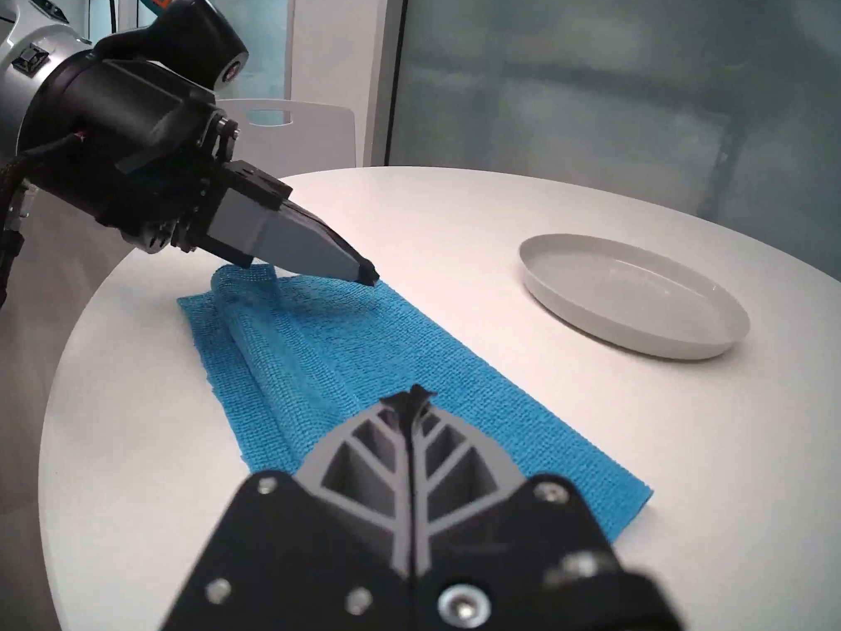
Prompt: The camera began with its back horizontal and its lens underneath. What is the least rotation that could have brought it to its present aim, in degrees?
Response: 59 deg

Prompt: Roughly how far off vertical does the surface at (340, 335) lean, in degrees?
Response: 88 deg

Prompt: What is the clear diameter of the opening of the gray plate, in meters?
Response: 0.175 meters

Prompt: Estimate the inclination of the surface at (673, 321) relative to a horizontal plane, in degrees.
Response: 3 deg

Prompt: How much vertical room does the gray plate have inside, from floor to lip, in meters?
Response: 0.018 meters

